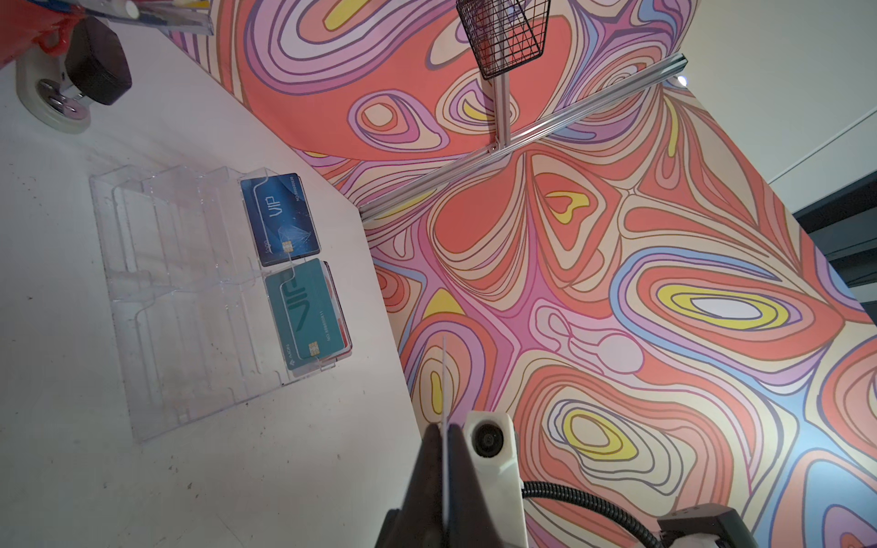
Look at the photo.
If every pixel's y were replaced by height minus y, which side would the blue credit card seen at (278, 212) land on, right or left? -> left
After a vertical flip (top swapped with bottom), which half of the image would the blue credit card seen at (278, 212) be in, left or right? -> left
